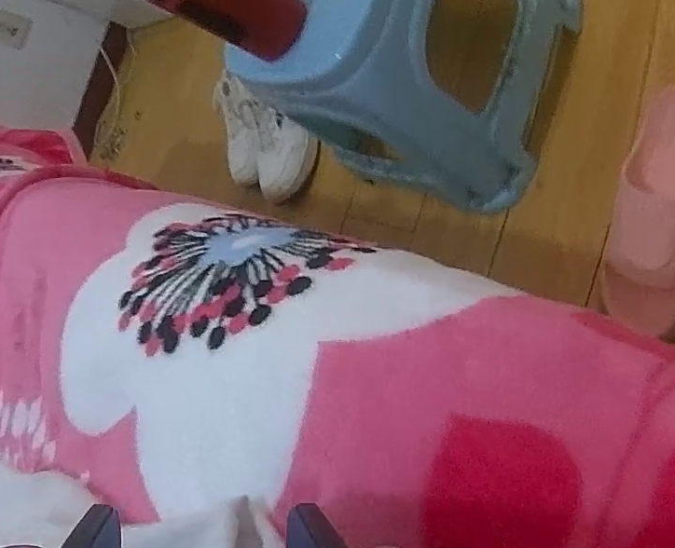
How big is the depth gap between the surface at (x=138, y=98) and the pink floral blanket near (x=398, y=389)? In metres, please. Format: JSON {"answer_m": 1.355}
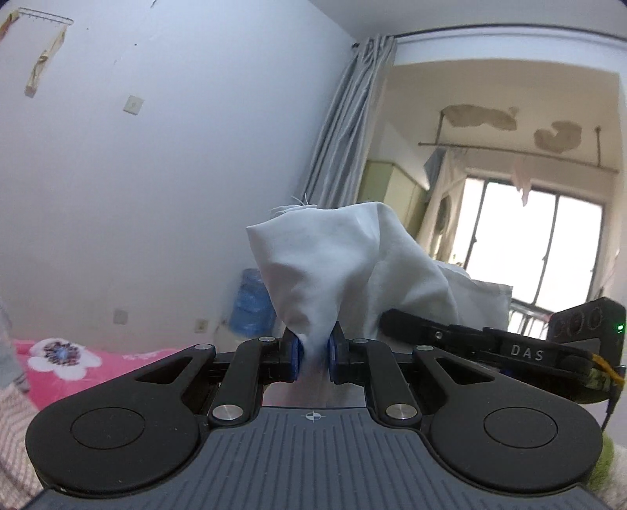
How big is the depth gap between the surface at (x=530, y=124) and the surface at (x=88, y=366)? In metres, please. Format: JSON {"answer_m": 1.175}
